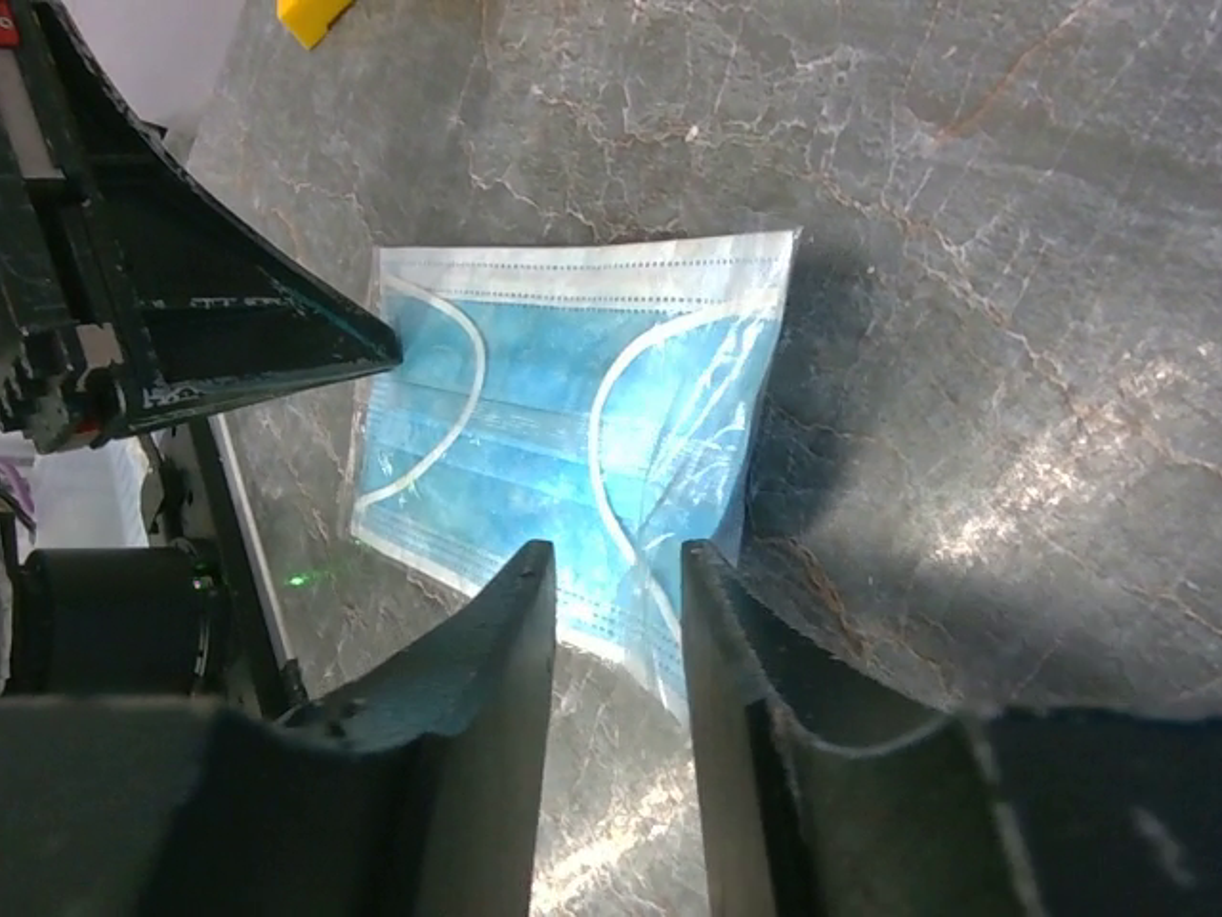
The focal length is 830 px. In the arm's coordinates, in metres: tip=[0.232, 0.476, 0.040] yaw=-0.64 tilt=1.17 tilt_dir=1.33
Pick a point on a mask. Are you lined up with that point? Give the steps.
Mask: at (560, 415)
Going straight down, the gripper lands at: (716, 556)
Error right in the image ≈ -0.048 m
Error up in the image ≈ 0.036 m
Image right, in the arm's axes = (cos(yaw), sin(yaw)) = (cos(-0.64), sin(-0.64)) = (0.802, -0.597)
Image up, in the arm's axes = (-sin(yaw), cos(yaw)) = (0.597, 0.802)
Move = error right · image right + error up · image up = -0.048 · (0.802, -0.597) + 0.036 · (0.597, 0.802) = (-0.017, 0.058) m
Goal = tip + move = (0.232, 0.476) + (-0.017, 0.058) = (0.215, 0.534) m
Length of the move = √((-0.017)² + 0.058²) = 0.060 m
Lined up (within 0.02 m)? 0.060 ≥ 0.02, so no
